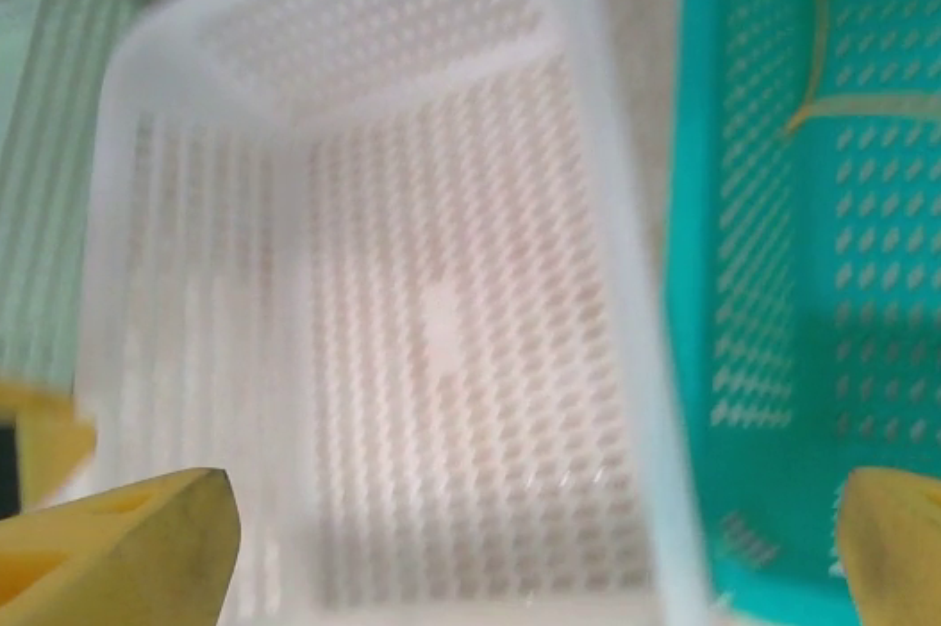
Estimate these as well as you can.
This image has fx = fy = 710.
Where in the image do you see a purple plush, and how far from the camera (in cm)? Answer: I can't spot any purple plush.
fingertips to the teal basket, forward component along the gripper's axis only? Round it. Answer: Roughly 13 centimetres.
